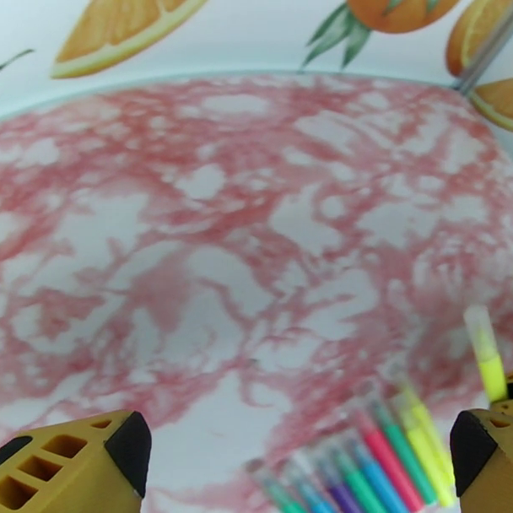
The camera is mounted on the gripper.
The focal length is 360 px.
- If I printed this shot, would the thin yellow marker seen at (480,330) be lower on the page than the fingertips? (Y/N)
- N
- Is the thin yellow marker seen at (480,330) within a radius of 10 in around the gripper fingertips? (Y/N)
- Y
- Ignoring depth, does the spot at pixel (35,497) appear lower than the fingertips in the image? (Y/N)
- Y
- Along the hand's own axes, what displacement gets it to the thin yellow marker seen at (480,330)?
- right: 4.1 in; down: 1.6 in; forward: 3.6 in
